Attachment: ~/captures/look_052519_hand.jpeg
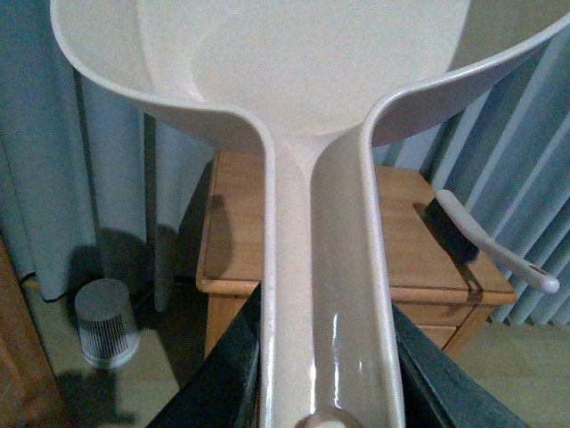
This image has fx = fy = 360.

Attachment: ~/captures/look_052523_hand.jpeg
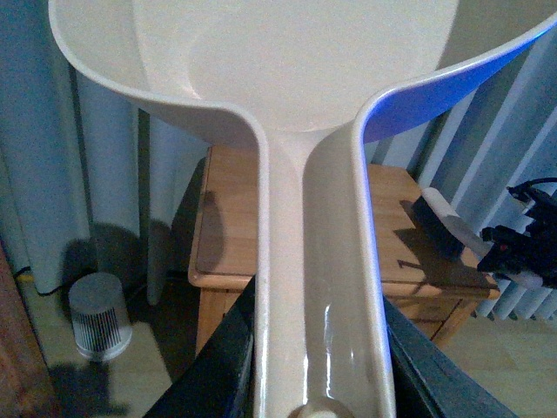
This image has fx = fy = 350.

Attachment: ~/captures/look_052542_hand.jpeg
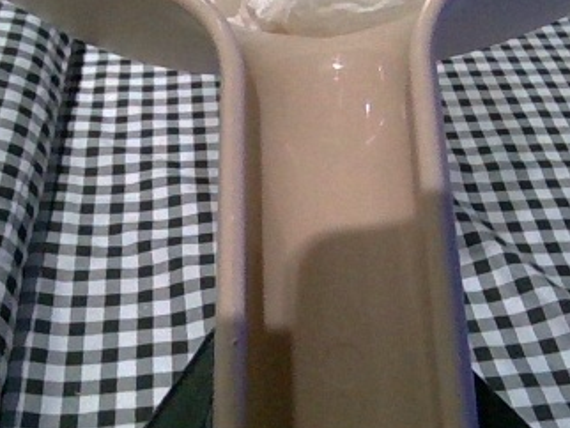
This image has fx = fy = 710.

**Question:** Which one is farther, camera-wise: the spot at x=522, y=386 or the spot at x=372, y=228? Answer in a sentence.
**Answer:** The farther one is the spot at x=522, y=386.

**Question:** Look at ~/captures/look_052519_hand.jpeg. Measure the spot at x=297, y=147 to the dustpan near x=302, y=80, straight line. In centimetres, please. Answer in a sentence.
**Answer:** I get 7.9cm.

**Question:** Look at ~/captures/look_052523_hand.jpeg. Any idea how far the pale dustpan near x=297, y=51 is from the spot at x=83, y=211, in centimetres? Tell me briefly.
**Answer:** 85.1cm

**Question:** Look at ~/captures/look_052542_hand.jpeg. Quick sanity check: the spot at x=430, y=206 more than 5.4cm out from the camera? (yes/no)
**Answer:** Yes

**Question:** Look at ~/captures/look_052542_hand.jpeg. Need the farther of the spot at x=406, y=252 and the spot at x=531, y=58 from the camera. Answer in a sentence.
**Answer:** I'd go with the spot at x=531, y=58.

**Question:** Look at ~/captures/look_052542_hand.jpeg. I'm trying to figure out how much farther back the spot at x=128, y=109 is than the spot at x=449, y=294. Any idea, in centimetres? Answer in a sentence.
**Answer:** The spot at x=128, y=109 is farther by 50.1cm.

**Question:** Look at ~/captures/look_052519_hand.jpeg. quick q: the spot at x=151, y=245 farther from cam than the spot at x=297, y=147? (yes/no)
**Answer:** Yes

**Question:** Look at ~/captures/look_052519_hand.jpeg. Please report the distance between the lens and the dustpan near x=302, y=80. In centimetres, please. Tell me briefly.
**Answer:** Roughly 17.6cm from the viewpoint.

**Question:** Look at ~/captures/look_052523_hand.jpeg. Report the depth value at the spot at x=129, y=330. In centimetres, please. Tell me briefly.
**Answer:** Estimated at 87.0cm.

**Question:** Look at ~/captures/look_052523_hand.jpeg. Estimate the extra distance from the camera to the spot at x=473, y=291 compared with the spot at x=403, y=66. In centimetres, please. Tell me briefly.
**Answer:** 38.1cm, approximately.

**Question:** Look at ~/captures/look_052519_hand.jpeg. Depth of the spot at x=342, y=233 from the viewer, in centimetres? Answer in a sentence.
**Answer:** The camera is 8.9cm from the spot at x=342, y=233.

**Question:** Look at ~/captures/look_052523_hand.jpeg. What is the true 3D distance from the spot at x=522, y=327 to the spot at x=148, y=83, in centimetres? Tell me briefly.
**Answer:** About 143.7cm.

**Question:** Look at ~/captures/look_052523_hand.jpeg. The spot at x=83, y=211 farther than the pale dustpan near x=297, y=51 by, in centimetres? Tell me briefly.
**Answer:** 68.6cm more distance.

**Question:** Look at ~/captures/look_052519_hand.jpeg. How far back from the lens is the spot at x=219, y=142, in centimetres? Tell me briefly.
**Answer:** Estimated at 11.9cm.

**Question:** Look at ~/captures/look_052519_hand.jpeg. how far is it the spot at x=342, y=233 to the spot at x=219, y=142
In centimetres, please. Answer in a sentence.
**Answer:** They're about 5.5cm apart.

